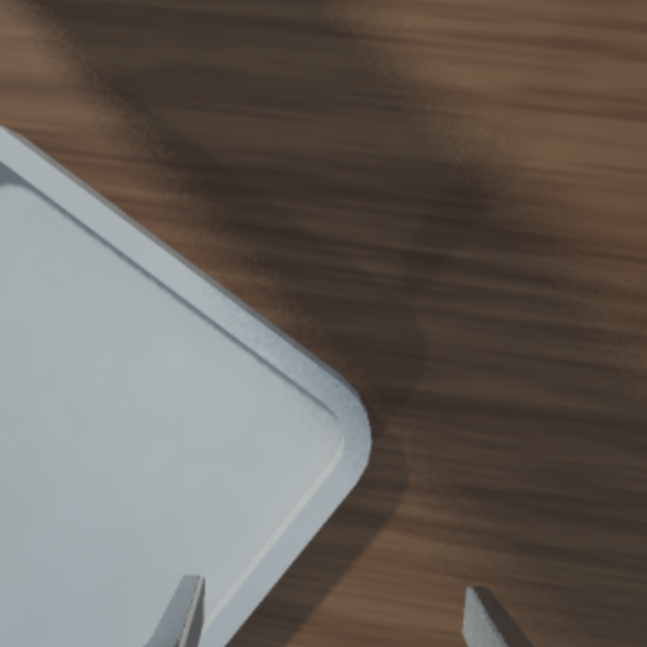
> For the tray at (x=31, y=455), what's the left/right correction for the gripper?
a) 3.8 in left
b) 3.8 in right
a
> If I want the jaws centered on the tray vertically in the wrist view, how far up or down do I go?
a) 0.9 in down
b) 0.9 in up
b
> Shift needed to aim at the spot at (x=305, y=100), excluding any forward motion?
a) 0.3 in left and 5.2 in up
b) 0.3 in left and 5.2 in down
a
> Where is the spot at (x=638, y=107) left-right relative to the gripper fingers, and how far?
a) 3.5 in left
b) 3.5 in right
b
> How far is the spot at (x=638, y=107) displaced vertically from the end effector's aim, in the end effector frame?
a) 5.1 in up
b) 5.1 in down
a
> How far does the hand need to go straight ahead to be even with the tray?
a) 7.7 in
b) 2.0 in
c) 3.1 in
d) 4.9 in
b
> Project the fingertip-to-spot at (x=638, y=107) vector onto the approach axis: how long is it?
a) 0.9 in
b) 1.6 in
b
